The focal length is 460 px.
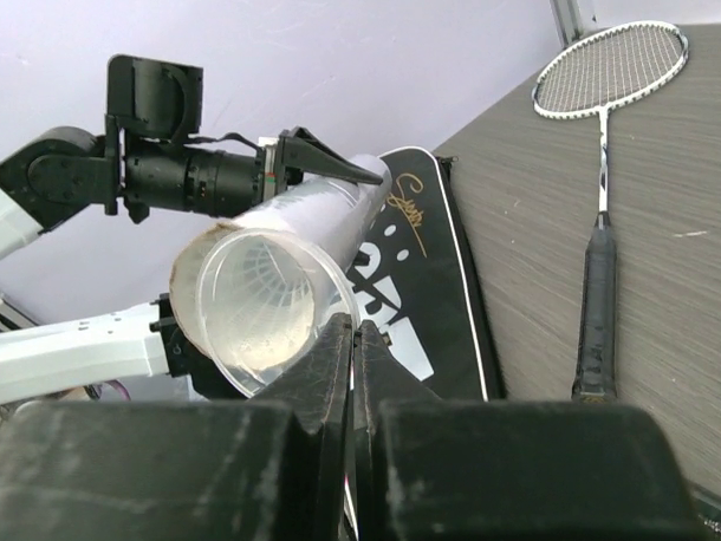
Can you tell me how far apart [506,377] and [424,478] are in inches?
14.81

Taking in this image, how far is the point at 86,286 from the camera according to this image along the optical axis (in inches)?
28.03

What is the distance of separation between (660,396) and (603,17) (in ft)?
2.342

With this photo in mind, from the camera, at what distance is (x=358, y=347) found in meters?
0.115

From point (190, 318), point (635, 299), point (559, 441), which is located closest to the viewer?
point (559, 441)

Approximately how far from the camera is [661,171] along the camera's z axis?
0.459 metres

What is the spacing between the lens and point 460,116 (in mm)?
834

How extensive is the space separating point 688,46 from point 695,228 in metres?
0.346

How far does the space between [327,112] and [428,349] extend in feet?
1.539

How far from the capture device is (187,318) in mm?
185

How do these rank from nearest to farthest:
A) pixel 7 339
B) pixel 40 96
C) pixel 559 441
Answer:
pixel 559 441 < pixel 7 339 < pixel 40 96

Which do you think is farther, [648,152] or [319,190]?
[648,152]

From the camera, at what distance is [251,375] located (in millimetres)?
182

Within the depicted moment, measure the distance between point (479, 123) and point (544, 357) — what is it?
18.52 inches

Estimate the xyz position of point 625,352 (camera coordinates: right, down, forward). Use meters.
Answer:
(0.199, 0.062, 0.344)

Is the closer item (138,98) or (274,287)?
(274,287)

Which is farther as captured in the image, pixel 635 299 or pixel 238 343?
pixel 635 299

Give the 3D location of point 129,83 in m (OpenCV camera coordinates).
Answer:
(-0.167, -0.136, 0.332)

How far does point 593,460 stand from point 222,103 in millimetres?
731

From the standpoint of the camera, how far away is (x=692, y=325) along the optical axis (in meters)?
0.333

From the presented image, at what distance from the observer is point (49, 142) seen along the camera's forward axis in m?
0.336

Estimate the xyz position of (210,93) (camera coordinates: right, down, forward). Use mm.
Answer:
(-216, -256, 668)

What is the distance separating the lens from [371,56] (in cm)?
73.1
